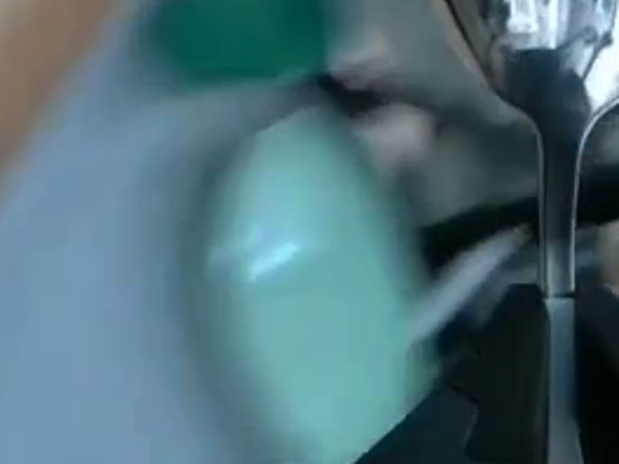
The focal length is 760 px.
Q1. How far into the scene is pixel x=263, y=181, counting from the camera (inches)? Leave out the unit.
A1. 20.1

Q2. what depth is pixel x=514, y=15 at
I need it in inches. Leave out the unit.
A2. 4.0

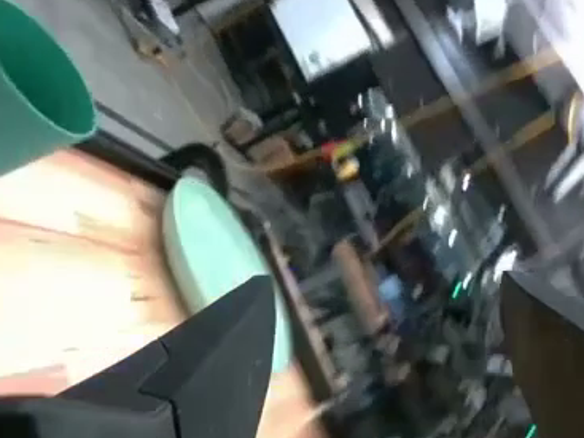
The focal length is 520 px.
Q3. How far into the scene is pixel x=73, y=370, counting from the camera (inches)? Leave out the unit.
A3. 13.6

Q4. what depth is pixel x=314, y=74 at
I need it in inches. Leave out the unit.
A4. 179.7

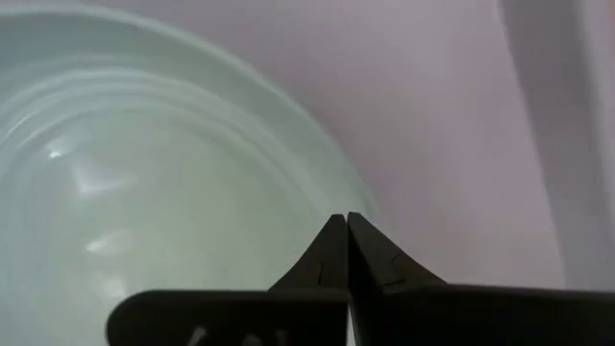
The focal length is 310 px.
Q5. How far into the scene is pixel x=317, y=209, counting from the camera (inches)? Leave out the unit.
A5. 5.8

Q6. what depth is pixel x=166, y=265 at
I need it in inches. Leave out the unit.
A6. 6.0

